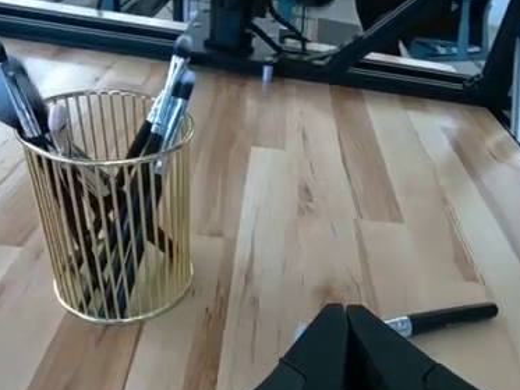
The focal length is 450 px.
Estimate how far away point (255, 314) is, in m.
0.27
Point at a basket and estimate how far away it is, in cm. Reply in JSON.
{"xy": [113, 199], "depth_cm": 20.8}
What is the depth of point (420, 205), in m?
0.39
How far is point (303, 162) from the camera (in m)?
0.42
